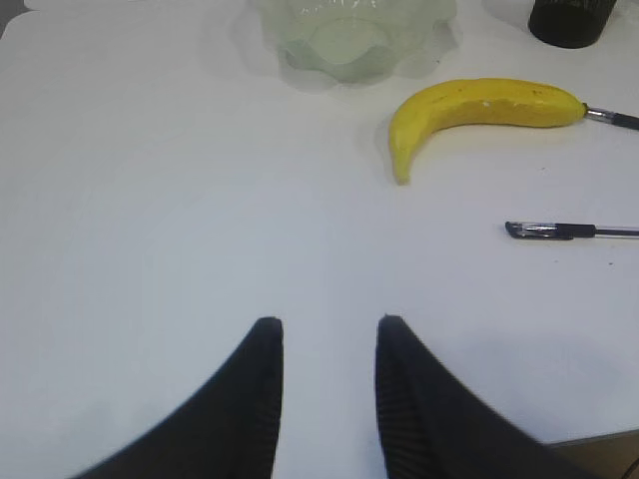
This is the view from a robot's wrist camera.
The range from the camera to the banana at (478, 110) is 46 cm.
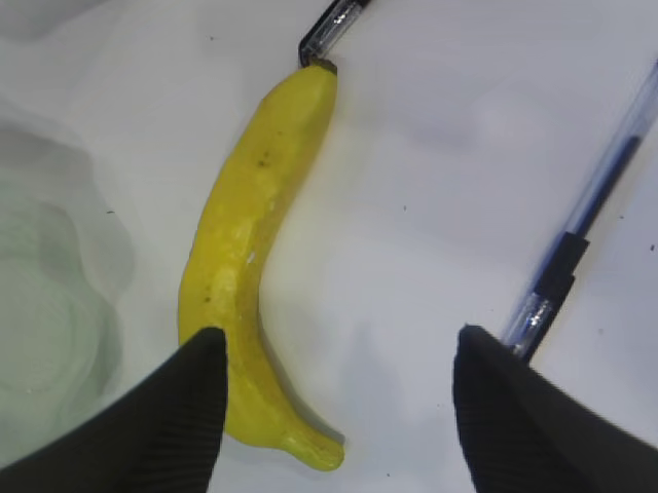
The range from the camera to the point at (340, 397) is 26 cm.
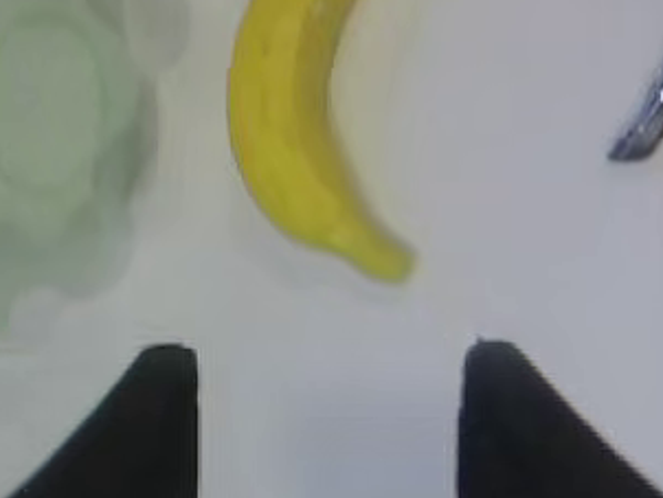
The range from the camera to the yellow banana at (317, 20) is 41 cm.
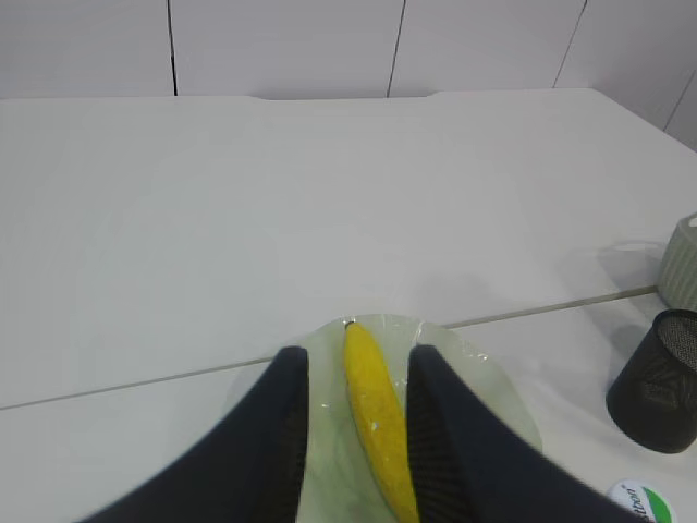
The range from the camera to the banana at (377, 414) is 44 cm.
